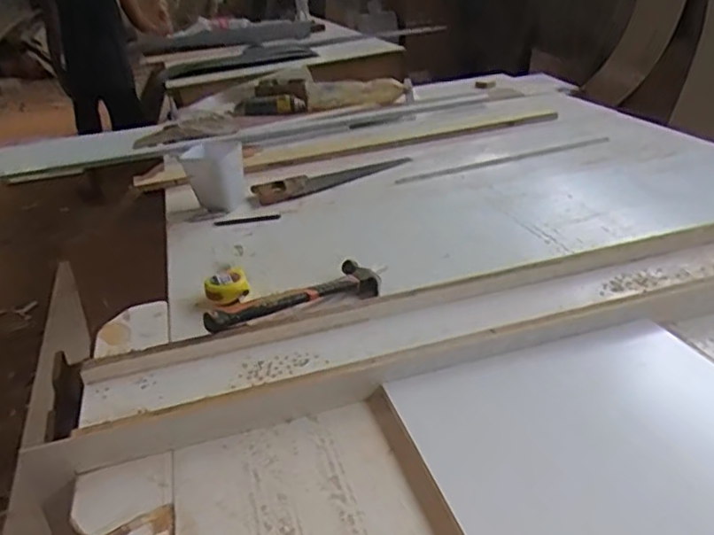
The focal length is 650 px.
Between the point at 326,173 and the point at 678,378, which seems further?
the point at 326,173

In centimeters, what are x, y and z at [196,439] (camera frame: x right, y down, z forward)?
(-17.6, 18.9, 71.5)

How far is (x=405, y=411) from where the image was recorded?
2.406ft

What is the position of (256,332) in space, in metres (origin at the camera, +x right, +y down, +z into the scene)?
(-0.132, 0.085, 0.855)

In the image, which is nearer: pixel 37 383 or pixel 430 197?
pixel 430 197

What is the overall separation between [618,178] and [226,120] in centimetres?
115.6

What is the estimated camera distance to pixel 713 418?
682mm

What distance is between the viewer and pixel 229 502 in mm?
635

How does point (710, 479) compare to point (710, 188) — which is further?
point (710, 188)

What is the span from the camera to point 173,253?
4.144ft

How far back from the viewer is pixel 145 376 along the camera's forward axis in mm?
802

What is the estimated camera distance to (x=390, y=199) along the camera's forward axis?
1.299 meters

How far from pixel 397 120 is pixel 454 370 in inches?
50.33

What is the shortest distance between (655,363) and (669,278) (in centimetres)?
20.1

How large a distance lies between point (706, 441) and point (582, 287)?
0.288m

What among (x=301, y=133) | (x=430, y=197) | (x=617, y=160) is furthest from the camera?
(x=301, y=133)

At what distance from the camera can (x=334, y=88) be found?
7.065ft

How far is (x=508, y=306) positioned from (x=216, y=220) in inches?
25.99

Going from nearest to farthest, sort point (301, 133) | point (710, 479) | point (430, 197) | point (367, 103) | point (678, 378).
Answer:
point (710, 479) < point (678, 378) < point (430, 197) < point (301, 133) < point (367, 103)

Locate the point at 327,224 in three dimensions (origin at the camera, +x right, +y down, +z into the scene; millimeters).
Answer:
(-57, -83, 1262)

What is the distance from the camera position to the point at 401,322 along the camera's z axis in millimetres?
864

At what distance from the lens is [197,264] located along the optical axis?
4.064 feet

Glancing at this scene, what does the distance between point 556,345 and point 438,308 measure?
0.165m
